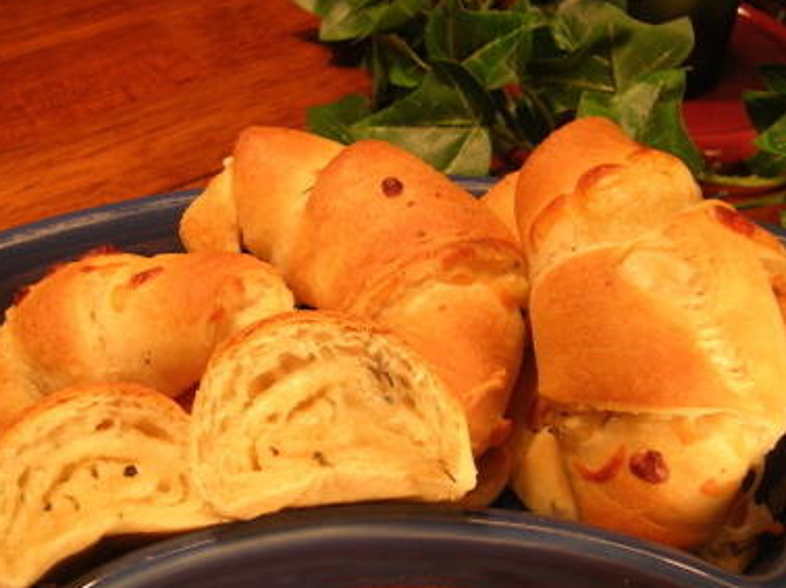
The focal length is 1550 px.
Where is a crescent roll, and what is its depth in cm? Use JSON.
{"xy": [666, 343], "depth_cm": 34.2}
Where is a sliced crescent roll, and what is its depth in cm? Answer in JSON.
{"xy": [100, 339], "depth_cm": 37.3}
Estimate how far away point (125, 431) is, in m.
0.34
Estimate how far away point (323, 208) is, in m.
0.39
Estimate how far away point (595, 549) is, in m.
0.33
